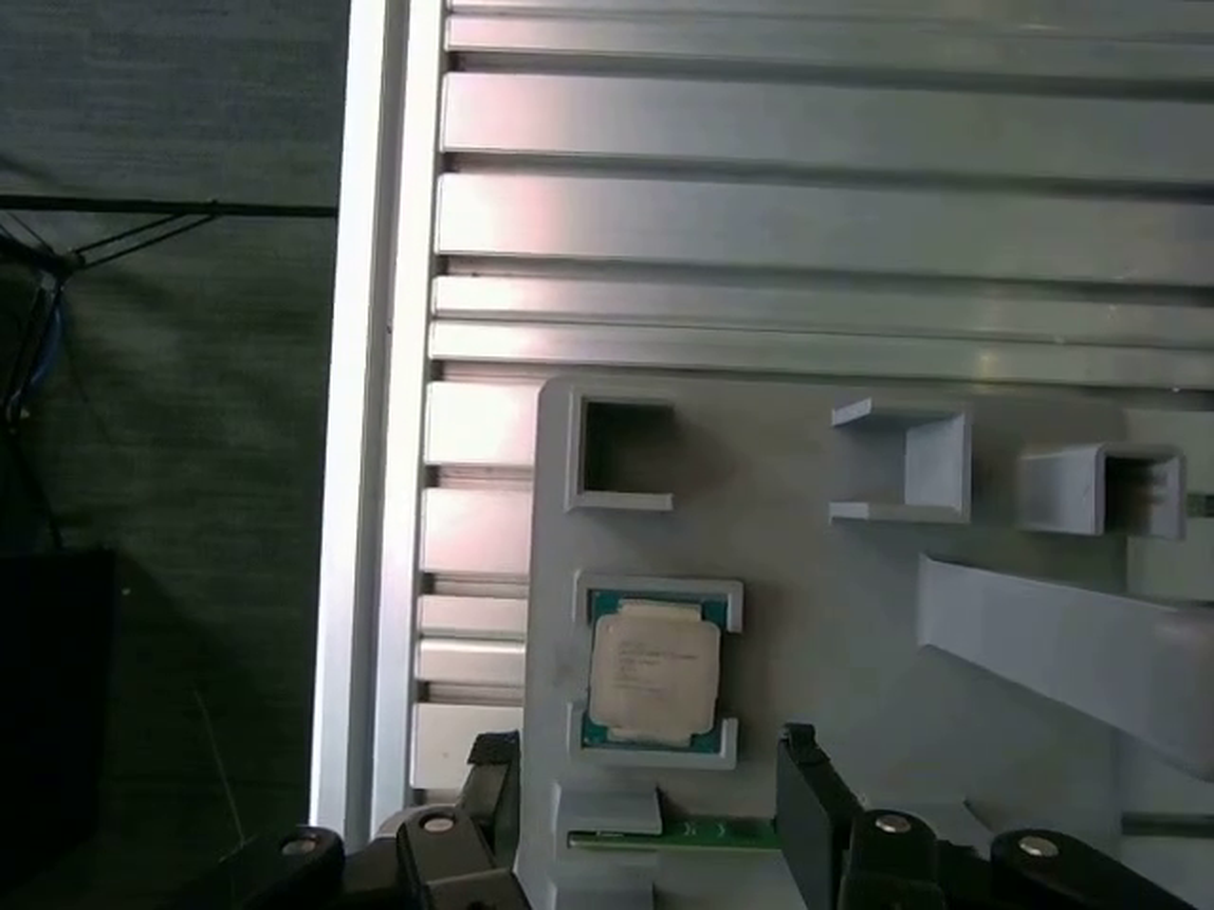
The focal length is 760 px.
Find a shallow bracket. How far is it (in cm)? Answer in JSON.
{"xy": [907, 446], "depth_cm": 27.2}
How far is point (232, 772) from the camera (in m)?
1.114
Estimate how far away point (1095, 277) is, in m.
0.283
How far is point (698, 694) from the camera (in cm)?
25.6
